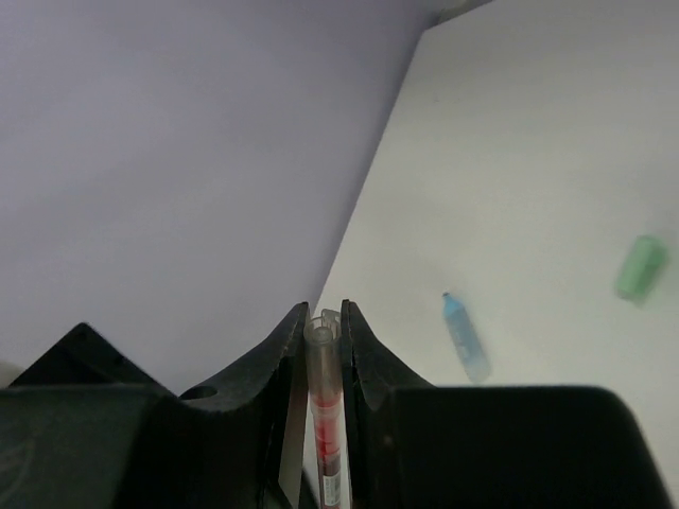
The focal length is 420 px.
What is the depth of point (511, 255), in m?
0.391
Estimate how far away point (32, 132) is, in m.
0.561
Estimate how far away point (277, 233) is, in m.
0.716
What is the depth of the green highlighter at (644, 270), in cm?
26.8
